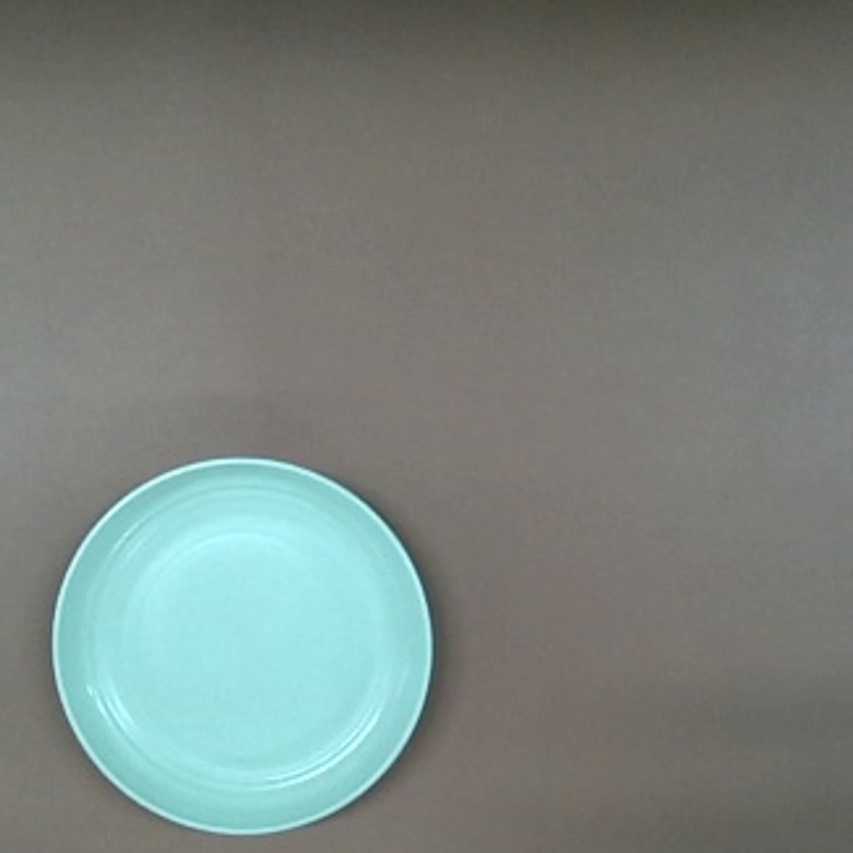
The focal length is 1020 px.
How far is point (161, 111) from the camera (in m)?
0.541
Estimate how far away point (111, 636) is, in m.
0.549
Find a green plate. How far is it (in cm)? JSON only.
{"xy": [245, 646], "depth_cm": 55.2}
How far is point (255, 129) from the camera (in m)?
0.540
